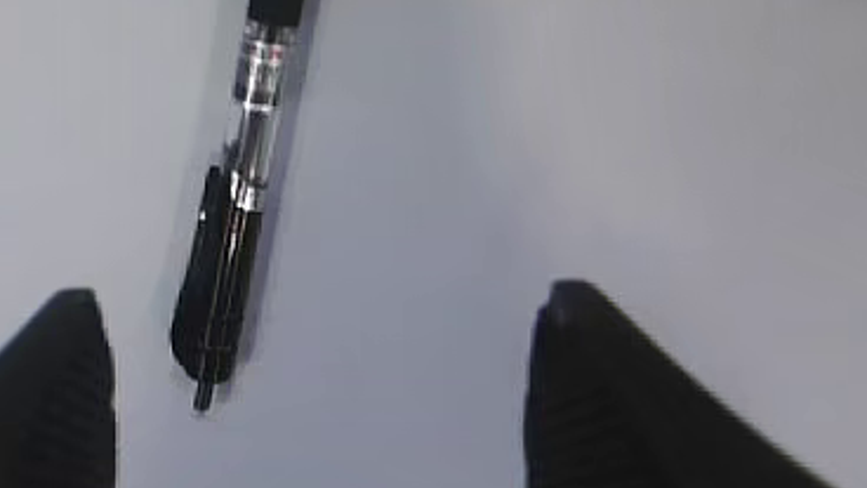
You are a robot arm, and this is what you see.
(1) find the forward offset of the pen @ (257, 86) from the fingertips along the gripper's pointing direction
Report lengths in centimeters. A rough figure will do.
Solution: 13 centimetres
(2) Side offset from my fingertips to the pen @ (257, 86)? Report lengths in centimeters. A rough figure will do.
Solution: Left: 1 centimetre
